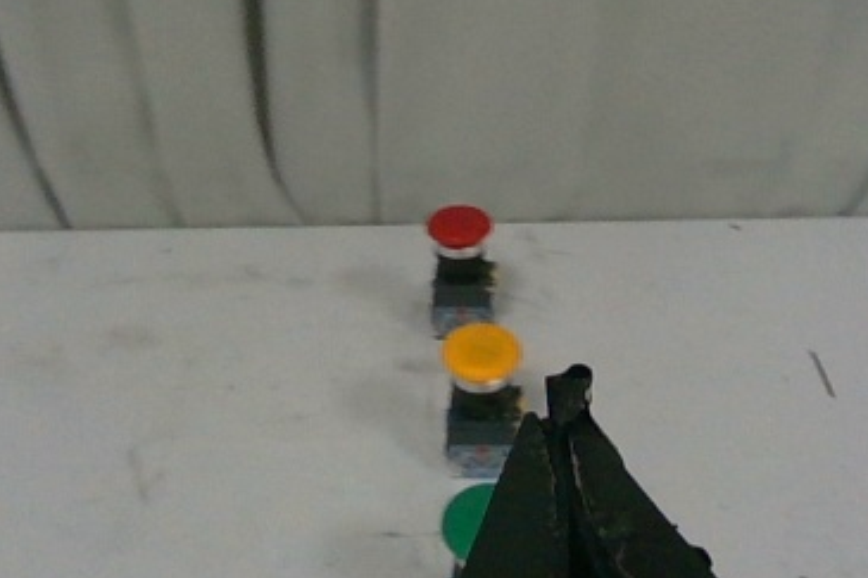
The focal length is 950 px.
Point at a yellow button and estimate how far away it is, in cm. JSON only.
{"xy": [481, 355], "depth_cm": 44.5}
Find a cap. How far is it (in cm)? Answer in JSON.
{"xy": [455, 224], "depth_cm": 54.2}
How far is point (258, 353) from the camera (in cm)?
57.0
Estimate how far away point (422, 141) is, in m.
0.625
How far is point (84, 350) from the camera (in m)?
0.575
